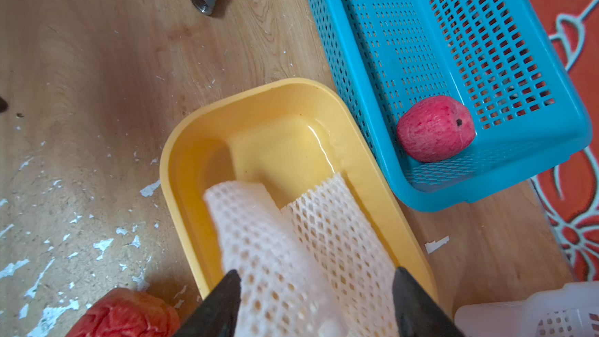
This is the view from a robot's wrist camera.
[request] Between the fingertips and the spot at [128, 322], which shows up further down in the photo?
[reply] In the photo, the spot at [128, 322] appears further down.
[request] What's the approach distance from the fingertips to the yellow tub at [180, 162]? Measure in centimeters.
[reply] The yellow tub at [180, 162] is 10.2 cm ahead.
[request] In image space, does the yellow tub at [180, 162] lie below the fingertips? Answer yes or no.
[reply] No.
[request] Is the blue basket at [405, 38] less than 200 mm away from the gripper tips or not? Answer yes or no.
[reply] no
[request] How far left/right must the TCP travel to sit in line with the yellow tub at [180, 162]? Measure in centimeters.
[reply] Should be 11.4 cm to the left.
